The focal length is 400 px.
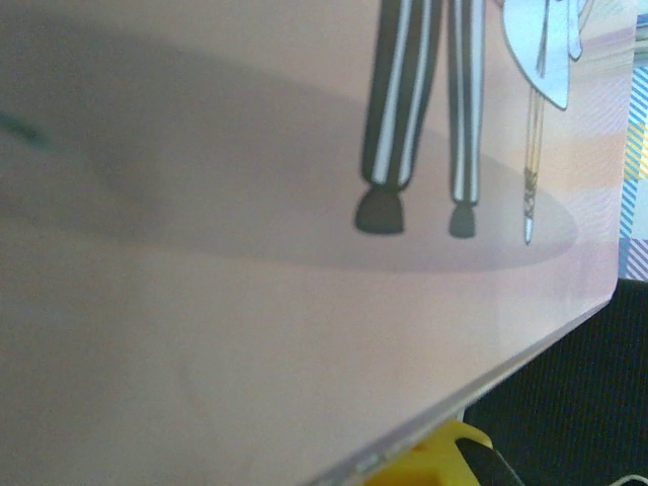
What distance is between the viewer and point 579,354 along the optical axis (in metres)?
0.434

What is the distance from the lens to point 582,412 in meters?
0.422

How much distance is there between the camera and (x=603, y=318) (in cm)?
42.9

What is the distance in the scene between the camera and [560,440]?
428 mm

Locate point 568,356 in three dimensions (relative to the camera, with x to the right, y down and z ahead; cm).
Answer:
(28.0, 12.6, 44.0)

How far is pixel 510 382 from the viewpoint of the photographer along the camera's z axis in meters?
0.467

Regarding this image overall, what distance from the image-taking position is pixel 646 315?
41.0cm

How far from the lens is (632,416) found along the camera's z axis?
39.9 cm

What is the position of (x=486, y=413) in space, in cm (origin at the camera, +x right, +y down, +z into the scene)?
(20.3, 20.4, 47.5)

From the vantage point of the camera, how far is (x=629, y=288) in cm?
42.4

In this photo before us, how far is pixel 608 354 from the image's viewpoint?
420 millimetres

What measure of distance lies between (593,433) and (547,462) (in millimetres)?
58

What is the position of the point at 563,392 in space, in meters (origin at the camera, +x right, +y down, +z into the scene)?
(0.272, 0.164, 0.436)

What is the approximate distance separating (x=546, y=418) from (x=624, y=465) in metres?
0.073
